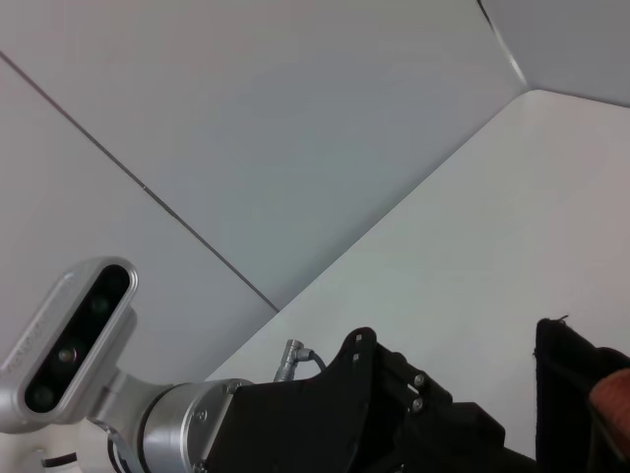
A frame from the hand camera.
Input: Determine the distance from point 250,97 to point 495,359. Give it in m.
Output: 0.36 metres
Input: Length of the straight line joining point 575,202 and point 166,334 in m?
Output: 0.47 metres
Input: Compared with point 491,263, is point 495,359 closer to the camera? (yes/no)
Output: yes
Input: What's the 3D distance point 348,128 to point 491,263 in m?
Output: 0.23 metres
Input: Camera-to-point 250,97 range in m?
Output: 0.64 metres
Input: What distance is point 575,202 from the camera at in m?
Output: 0.56 metres
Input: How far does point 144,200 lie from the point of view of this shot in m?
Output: 0.65 metres
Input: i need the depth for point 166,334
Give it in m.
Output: 0.72 metres
